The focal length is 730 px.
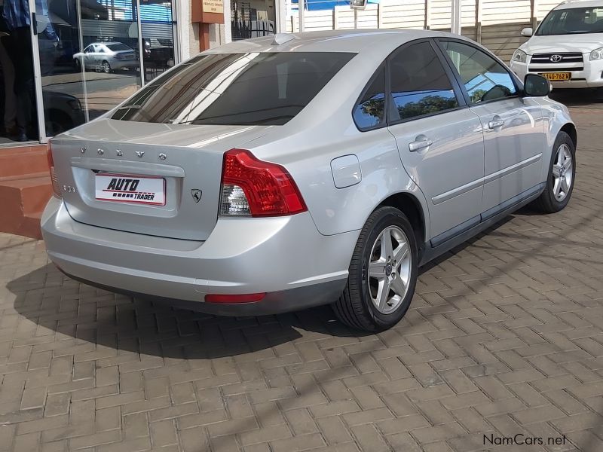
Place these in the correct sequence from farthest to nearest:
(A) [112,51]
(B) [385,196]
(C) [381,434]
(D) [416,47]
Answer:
1. (A) [112,51]
2. (D) [416,47]
3. (B) [385,196]
4. (C) [381,434]

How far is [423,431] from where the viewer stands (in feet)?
10.3

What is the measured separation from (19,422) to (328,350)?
1.59 meters

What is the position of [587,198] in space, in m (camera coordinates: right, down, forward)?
(2.80, -0.27, 7.15)

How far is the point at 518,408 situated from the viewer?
129 inches

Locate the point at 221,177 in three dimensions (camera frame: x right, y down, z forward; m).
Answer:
(-0.37, -0.22, 3.37)

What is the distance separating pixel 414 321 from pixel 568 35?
12.3m

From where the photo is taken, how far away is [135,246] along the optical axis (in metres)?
3.58

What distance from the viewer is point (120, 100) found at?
29.7ft

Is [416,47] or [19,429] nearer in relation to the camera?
[19,429]

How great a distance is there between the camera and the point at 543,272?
509cm

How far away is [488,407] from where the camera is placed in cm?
331

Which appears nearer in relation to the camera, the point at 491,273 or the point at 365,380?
the point at 365,380

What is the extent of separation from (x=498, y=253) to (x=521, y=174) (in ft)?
2.07

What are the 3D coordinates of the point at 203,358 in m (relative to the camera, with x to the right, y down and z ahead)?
(-0.53, 0.72, 3.98)

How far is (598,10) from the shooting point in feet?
49.1

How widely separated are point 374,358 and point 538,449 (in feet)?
3.55

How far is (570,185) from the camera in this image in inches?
265

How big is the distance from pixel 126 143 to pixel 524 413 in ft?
7.46

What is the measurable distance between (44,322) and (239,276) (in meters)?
1.85

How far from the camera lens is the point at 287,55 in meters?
4.36

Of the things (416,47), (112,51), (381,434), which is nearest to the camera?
(381,434)

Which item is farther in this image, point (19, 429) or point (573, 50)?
point (573, 50)
